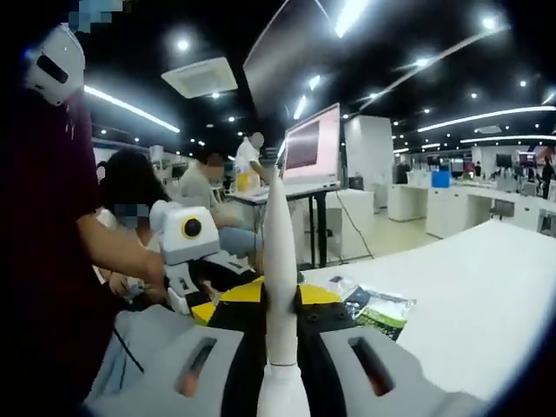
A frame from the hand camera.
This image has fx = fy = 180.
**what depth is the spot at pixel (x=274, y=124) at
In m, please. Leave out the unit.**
4.55

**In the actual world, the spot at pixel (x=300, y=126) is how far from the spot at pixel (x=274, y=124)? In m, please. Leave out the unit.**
4.27

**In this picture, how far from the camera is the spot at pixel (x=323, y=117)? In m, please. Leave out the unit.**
0.54

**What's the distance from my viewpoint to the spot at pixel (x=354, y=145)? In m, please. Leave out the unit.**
4.32

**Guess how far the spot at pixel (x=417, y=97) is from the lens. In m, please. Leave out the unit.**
2.78

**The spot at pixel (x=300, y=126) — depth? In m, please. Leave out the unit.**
0.68

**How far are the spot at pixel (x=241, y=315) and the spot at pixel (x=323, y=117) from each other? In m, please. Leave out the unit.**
0.60

